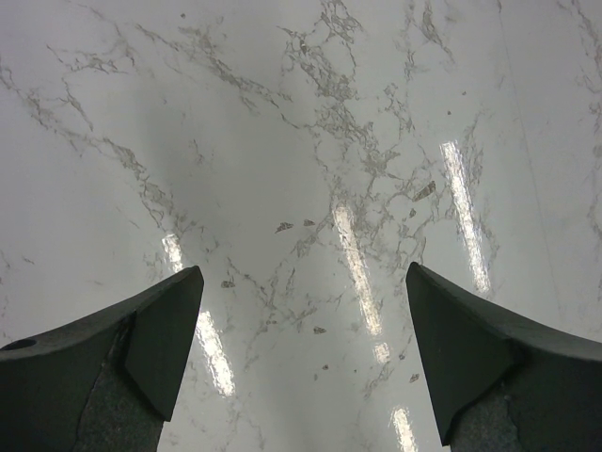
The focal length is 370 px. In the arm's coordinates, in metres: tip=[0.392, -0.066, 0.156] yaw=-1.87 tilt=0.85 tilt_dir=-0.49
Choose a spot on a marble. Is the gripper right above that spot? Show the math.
Marble: at (299, 150)
Going straight down, the gripper lands at: (266, 242)
Error right in the image ≈ 0.027 m
Error up in the image ≈ 0.072 m
Image right, in the arm's axes = (cos(yaw), sin(yaw)) = (cos(-1.87), sin(-1.87)) = (-0.295, -0.956)
Image up, in the arm's axes = (-sin(yaw), cos(yaw)) = (0.956, -0.295)
Move = error right × image right + error up × image up = 0.027 × (-0.295, -0.956) + 0.072 × (0.956, -0.295) = (0.061, -0.047) m
Goal = tip + move = (0.392, -0.066) + (0.061, -0.047) = (0.453, -0.113) m
Length of the move = √(0.061² + (-0.047)²) = 0.077 m
Lined up (within 0.02 m)? 0.077 ≥ 0.02, so no
